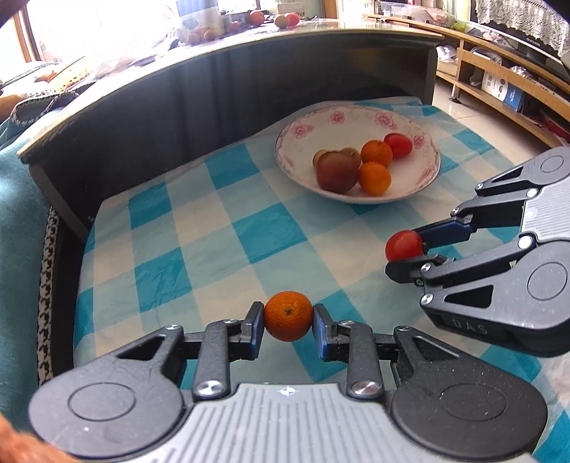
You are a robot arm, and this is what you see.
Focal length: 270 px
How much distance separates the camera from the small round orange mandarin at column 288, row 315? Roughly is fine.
about 13 centimeters
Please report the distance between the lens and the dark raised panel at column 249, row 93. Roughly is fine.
about 28 centimeters
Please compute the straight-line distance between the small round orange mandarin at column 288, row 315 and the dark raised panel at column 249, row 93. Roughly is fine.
about 26 centimeters
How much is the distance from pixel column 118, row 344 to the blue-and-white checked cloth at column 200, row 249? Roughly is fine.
about 12 centimeters
